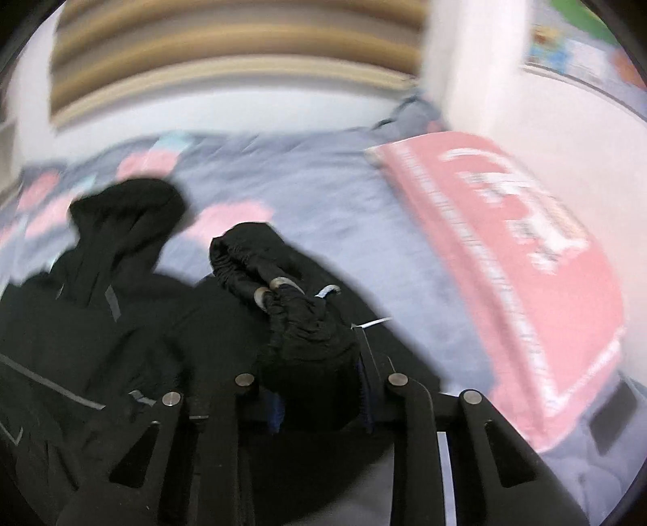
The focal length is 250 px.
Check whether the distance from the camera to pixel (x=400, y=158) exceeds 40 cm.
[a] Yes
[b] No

[a] Yes

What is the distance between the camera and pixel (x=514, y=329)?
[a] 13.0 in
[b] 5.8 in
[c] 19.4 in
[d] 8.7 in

[d] 8.7 in

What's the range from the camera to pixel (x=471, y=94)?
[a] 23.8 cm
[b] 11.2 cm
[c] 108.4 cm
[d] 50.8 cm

[d] 50.8 cm

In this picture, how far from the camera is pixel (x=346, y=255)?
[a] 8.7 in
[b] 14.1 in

[b] 14.1 in

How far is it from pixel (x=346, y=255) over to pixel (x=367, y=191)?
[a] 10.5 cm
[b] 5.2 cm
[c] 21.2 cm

[c] 21.2 cm

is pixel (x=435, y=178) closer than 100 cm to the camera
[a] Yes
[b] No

[a] Yes

